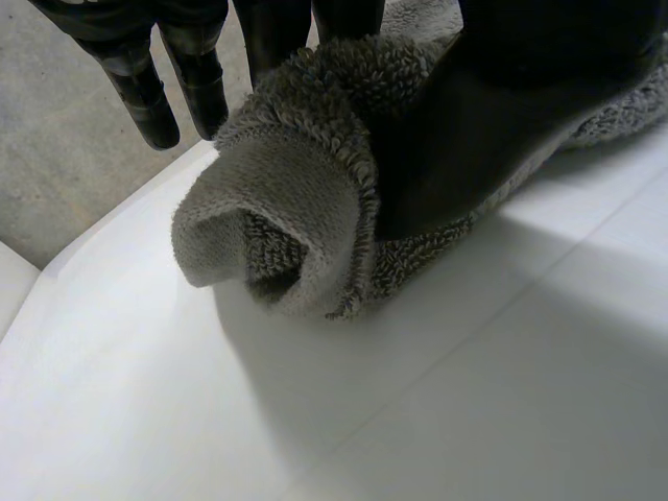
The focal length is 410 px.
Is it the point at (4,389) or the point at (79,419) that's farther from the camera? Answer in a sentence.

Depth comparison of the point at (4,389) and the point at (79,419): the farther is the point at (4,389).

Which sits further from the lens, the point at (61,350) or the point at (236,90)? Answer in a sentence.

Given the point at (236,90) and the point at (61,350), the farther one from the lens is the point at (236,90).

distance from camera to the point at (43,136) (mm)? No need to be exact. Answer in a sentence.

The point at (43,136) appears at a camera distance of 495 millimetres.

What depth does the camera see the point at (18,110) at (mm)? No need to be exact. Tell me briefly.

The scene depth at the point at (18,110) is 477 millimetres.

